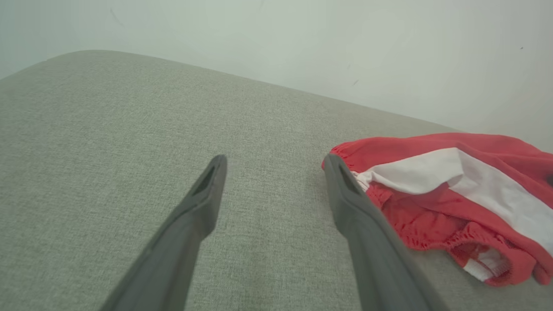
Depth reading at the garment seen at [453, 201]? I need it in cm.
23.1 cm
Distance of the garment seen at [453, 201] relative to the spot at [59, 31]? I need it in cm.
81.1 cm
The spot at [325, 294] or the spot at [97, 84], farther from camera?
the spot at [97, 84]
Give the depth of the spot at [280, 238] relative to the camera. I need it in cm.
19.1 cm
